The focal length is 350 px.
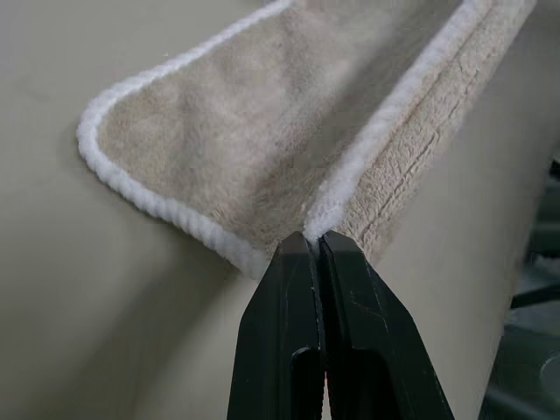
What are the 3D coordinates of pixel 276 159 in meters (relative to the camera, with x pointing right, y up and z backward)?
(-0.004, 0.024, -0.158)

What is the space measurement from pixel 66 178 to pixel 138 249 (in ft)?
0.183

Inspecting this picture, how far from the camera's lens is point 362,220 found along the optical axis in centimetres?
10.8

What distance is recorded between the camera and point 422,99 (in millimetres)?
137

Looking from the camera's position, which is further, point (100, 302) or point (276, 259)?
point (100, 302)

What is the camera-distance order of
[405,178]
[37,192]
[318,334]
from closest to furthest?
[318,334] < [405,178] < [37,192]

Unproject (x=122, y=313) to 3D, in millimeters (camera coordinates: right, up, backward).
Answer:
(-69, -43, -144)

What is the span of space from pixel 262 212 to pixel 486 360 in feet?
0.421

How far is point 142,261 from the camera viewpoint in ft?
0.504

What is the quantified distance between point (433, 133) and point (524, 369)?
300mm

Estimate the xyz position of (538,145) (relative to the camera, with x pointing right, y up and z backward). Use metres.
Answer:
(0.173, 0.046, -0.233)

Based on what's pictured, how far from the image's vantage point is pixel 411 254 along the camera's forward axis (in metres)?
0.180

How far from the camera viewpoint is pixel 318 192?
0.099 meters

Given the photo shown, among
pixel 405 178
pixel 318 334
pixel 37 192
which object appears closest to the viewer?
pixel 318 334

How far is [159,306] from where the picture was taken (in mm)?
147

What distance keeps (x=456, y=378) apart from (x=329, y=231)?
0.382ft

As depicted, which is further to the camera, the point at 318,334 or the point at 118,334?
the point at 118,334

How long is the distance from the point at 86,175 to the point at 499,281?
0.221 meters

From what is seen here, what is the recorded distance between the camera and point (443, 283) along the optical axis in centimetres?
17.6

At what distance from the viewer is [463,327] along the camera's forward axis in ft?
0.551

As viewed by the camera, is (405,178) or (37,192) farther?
(37,192)

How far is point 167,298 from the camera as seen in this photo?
149 millimetres
